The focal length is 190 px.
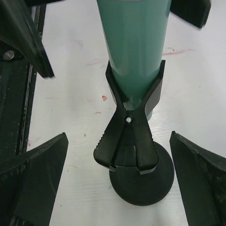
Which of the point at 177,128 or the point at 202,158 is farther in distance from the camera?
the point at 177,128

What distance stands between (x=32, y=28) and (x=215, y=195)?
0.098m

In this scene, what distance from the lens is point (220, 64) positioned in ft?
1.221

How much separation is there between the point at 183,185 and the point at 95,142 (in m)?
0.251

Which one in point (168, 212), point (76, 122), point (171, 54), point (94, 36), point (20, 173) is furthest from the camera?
point (94, 36)

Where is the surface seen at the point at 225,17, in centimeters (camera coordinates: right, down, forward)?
(26.9, -22.8, 41.9)

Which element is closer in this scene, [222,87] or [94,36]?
[222,87]

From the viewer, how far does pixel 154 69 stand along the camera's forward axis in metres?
0.126

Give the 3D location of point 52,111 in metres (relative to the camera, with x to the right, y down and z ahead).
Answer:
(-0.127, -0.002, 0.395)

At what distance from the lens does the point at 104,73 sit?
0.412 m

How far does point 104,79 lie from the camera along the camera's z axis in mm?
406

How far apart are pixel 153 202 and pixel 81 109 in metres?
0.221

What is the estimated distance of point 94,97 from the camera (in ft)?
1.283

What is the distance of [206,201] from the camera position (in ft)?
0.266

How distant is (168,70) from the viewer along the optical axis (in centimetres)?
38.8

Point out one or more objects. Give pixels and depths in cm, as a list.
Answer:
- black spring clip (129, 118): 12.5 cm

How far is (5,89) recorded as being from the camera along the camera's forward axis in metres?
0.441
